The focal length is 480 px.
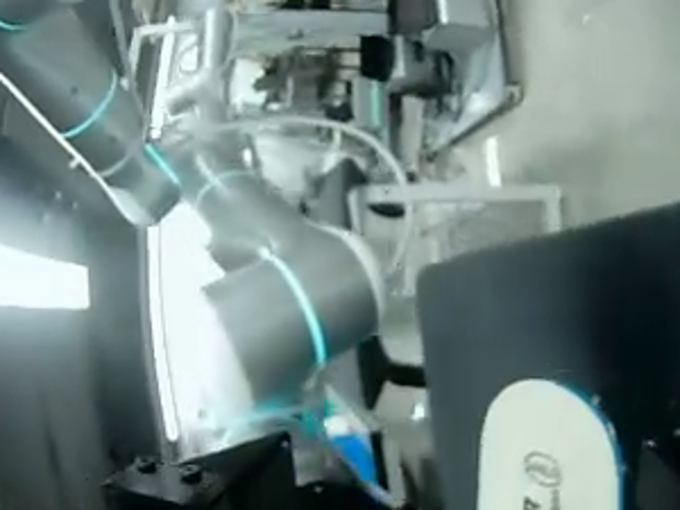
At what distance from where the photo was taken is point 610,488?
0.363ft

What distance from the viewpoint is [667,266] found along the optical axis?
0.235m

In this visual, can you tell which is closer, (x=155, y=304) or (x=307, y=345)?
(x=307, y=345)

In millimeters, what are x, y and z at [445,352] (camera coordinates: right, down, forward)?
(136, 128, 610)

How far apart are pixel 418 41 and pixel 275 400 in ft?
7.010

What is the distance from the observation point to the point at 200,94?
1.275 metres

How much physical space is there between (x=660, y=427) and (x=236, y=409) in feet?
0.971

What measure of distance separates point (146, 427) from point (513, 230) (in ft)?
16.675

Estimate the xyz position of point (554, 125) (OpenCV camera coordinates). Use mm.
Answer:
(701, -447, 1459)

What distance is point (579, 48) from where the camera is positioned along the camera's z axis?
1284 mm

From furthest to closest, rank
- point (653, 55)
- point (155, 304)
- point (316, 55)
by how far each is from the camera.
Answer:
1. point (155, 304)
2. point (316, 55)
3. point (653, 55)

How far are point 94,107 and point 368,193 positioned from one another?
947 mm

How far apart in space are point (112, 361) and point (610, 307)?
5708 mm

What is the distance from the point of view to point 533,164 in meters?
1.601

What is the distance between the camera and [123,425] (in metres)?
5.092

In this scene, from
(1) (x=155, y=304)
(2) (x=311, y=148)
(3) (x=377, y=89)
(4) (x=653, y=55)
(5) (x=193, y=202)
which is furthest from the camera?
(1) (x=155, y=304)

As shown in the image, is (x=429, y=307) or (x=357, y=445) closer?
(x=429, y=307)

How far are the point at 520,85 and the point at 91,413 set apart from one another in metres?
4.996

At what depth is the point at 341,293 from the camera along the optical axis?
14.45 inches

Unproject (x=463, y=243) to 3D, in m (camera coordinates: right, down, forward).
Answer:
(0.576, -0.054, 2.196)

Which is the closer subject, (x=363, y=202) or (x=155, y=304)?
(x=363, y=202)

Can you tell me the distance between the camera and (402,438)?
4.455ft

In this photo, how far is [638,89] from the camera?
1.050 meters
